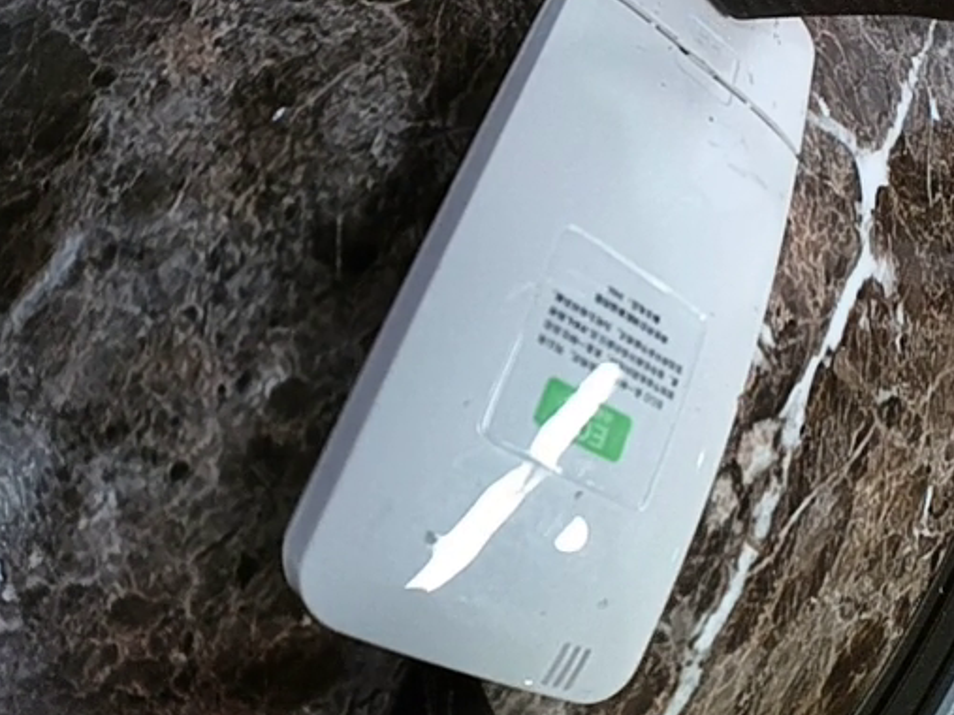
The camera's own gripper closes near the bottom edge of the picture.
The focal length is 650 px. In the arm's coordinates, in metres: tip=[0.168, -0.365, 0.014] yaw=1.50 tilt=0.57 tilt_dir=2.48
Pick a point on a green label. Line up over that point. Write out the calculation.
Green label: at (606, 429)
Where the gripper would land: (434, 675)
Offset right in the image: about 0.018 m
Offset up in the image: about 0.041 m
Image right, in the arm's axes = (cos(yaw), sin(yaw)) = (cos(1.50), sin(1.50)) = (0.071, 0.997)
Image up, in the arm's axes = (-sin(yaw), cos(yaw)) = (-0.997, 0.071)
Move = offset right * image right + offset up * image up = 0.018 * (0.071, 0.997) + 0.041 * (-0.997, 0.071) = (-0.040, 0.021) m
Goal = tip + move = (0.168, -0.365) + (-0.040, 0.021) = (0.128, -0.344) m
Distance to move = sqrt((-0.040)^2 + 0.021^2) = 0.045 m
Lined up before the move (within 0.02 m)? 0.045 >= 0.02, so no
